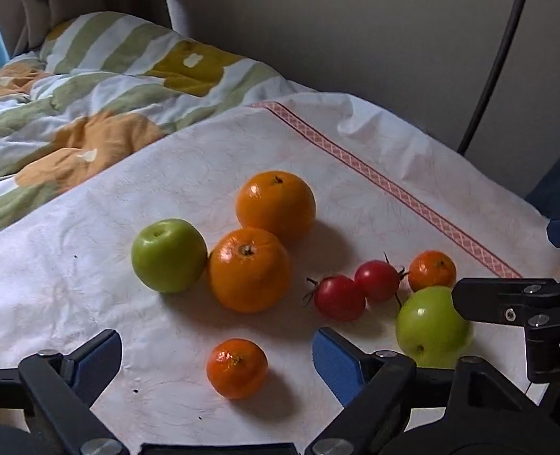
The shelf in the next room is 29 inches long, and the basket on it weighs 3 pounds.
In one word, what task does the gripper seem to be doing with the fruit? picking
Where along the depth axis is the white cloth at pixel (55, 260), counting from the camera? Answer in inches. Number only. 11.3
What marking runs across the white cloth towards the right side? a red patterned band
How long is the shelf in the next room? 29 inches
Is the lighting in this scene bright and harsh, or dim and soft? dim and soft
